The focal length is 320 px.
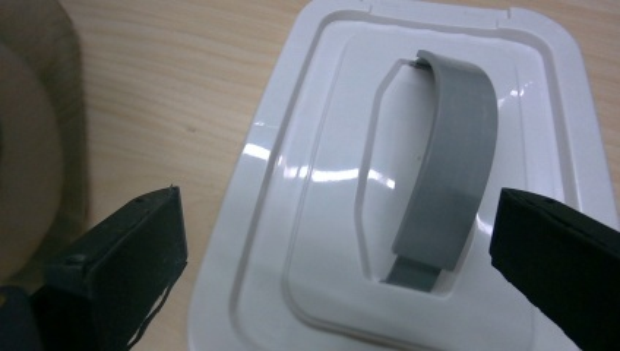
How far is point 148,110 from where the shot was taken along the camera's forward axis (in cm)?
18.7

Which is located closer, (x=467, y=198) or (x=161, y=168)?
(x=467, y=198)

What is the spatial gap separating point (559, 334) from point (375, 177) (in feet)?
0.322

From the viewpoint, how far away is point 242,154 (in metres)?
0.160

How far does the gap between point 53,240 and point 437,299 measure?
0.179 metres

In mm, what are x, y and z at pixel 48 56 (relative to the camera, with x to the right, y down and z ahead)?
(-157, -72, 190)

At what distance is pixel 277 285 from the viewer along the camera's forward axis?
135 mm

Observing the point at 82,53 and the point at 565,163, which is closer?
the point at 565,163

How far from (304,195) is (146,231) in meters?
0.098

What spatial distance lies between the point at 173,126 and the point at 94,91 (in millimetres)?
62

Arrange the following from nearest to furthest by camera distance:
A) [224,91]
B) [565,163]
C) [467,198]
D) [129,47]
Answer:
[467,198]
[565,163]
[224,91]
[129,47]

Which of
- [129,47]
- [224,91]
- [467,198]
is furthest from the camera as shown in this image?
[129,47]

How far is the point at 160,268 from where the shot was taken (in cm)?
7.1

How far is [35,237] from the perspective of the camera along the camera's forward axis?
0.134 meters

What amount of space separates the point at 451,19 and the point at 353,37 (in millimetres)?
62

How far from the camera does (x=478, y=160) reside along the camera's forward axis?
4.61 inches

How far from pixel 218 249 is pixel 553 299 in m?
0.114

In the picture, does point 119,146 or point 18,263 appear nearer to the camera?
point 18,263

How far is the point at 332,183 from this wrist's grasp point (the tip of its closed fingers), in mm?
49

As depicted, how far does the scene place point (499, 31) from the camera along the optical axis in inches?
7.65

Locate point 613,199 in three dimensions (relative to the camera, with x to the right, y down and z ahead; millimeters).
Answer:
(140, 11, 146)

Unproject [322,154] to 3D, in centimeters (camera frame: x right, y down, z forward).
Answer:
(0.7, -1.1, 16.9)

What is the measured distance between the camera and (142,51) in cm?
20.9

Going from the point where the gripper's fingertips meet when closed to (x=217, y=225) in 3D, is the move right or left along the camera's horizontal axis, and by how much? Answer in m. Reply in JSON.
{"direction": "left", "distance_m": 0.050}

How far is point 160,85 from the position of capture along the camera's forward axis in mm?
195

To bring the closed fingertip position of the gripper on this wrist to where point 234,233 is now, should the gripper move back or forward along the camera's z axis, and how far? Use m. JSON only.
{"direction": "forward", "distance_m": 0.027}

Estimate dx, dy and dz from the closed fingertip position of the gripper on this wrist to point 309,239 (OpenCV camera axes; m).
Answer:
(-0.009, 0.023, 0.036)
